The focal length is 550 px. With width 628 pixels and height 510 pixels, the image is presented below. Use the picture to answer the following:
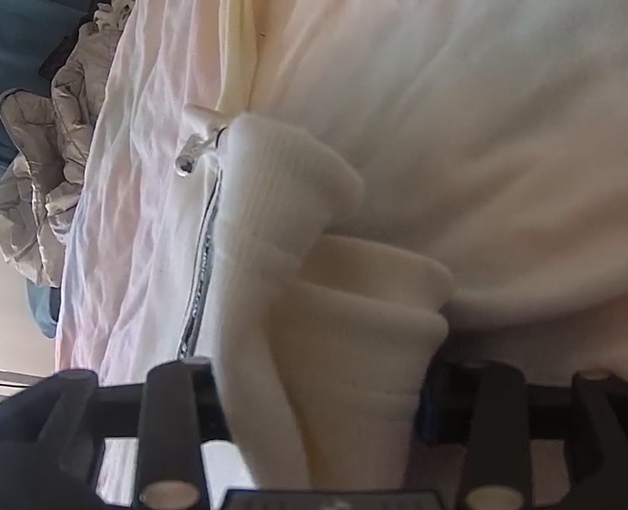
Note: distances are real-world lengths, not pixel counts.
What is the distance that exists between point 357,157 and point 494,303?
89mm

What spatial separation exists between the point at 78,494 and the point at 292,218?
0.063 meters

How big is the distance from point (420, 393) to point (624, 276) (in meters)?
0.050

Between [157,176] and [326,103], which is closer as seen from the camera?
[326,103]

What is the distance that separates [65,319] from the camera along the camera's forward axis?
552 mm

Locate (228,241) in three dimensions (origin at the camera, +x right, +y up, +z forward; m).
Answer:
(-0.016, 0.002, 0.100)

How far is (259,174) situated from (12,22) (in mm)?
1664

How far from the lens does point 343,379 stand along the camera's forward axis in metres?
0.105

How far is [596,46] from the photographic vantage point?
11.9cm

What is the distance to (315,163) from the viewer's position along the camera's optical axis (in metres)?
0.105

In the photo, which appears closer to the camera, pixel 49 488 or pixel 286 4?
pixel 49 488

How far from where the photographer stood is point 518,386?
0.293ft

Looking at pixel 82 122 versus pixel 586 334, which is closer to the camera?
pixel 586 334

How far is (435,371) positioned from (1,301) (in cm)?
181.0

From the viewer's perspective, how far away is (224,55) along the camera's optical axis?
31.2 cm

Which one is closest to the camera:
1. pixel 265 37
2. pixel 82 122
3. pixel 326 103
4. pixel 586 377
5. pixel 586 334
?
pixel 586 377

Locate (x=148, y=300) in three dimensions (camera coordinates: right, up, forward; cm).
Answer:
(-11.4, -3.2, 36.7)

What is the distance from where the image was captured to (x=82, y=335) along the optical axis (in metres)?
0.508

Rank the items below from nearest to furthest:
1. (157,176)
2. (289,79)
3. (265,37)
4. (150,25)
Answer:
(289,79), (265,37), (157,176), (150,25)

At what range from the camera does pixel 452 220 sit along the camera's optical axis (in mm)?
156

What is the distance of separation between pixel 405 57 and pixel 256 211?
0.116 m

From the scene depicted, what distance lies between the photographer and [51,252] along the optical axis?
1186 millimetres

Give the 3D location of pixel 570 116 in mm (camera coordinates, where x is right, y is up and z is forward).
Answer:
(65, 34, 125)
